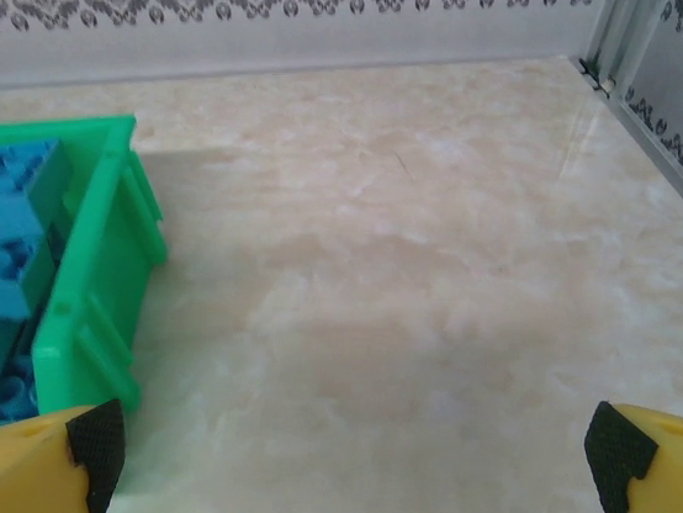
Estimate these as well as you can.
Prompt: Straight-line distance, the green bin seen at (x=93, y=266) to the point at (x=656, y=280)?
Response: ~0.285 m

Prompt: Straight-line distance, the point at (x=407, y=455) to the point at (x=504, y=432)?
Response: ~0.045 m

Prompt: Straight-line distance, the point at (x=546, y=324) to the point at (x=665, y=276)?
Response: ~0.082 m

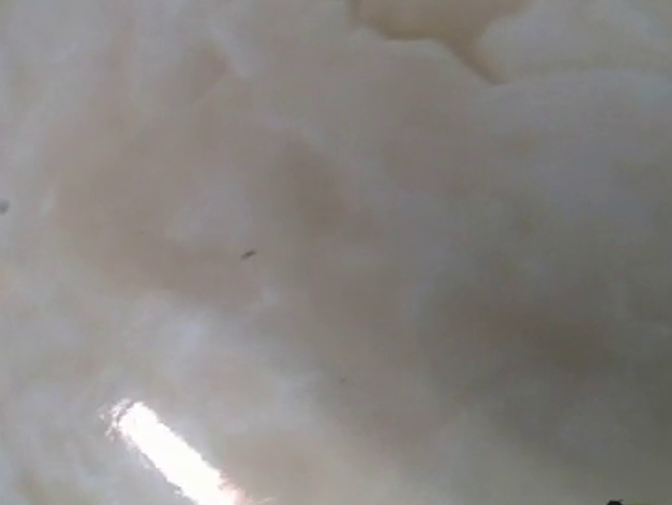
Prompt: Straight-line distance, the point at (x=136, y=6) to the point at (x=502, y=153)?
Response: ~0.102 m

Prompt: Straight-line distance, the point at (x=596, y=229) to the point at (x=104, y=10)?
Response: ~0.135 m

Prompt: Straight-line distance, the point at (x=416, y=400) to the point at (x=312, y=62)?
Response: ~0.081 m

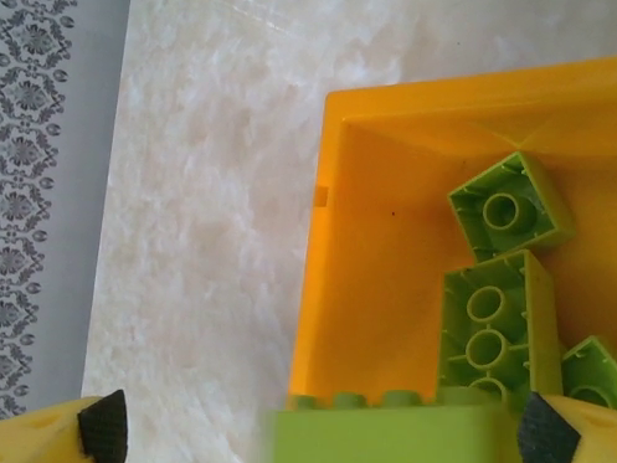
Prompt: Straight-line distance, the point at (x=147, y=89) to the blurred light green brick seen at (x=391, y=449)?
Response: ~0.428 m

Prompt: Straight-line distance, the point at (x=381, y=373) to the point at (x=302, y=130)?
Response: ~0.160 m

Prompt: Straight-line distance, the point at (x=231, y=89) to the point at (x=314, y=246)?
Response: ~0.228 m

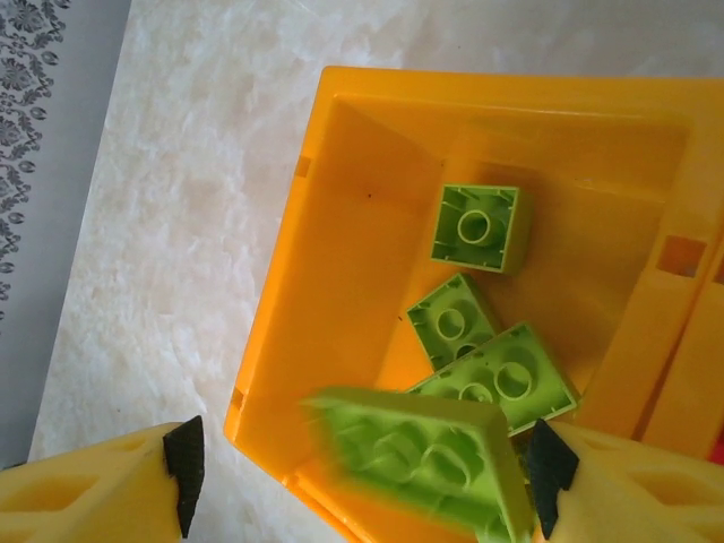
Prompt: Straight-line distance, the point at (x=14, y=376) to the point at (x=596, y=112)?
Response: ~0.678 m

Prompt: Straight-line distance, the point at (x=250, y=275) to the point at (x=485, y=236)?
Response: ~0.175 m

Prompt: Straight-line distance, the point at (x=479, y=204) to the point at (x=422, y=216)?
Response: ~0.035 m

